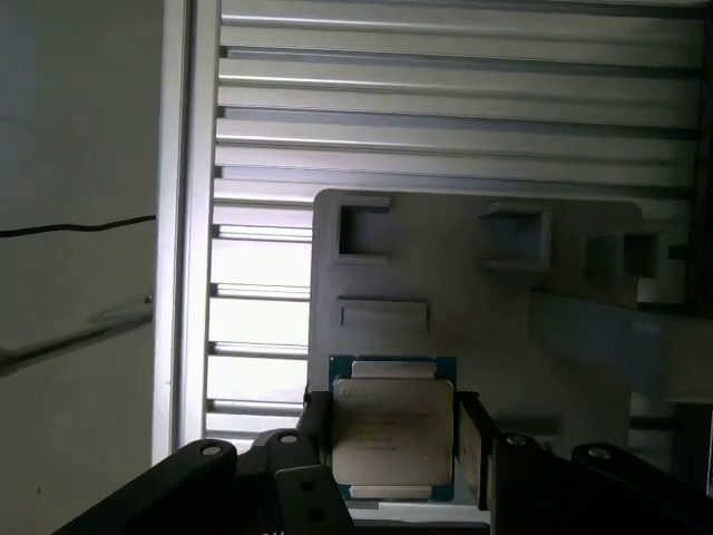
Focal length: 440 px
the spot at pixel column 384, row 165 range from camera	294 millimetres
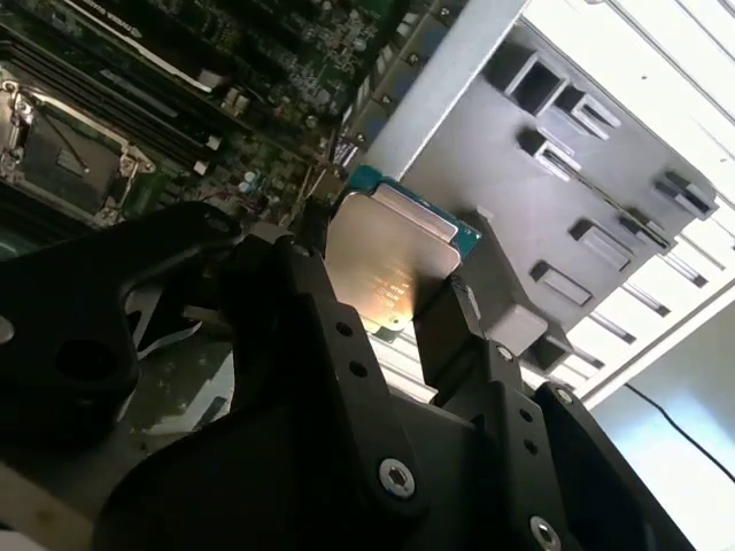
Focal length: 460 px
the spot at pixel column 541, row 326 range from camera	250 millimetres
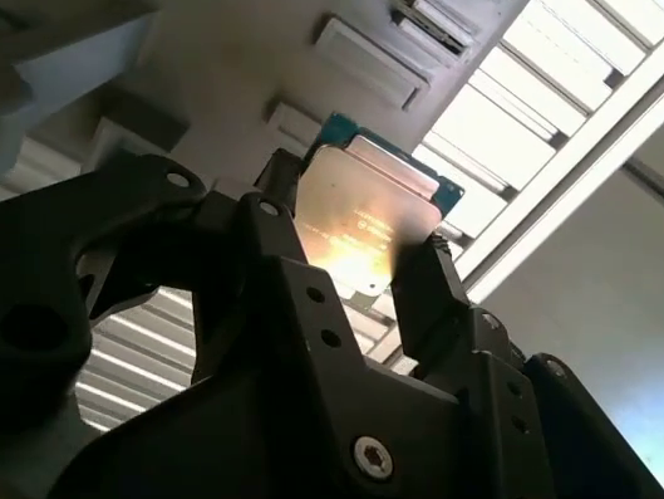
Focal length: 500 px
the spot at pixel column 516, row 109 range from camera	262 millimetres
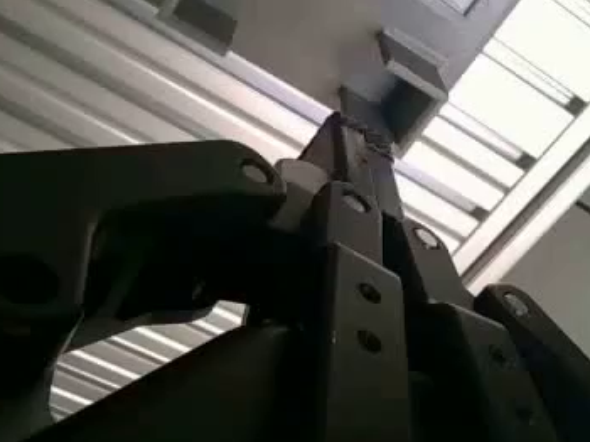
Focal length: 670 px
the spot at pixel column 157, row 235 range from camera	97 millimetres
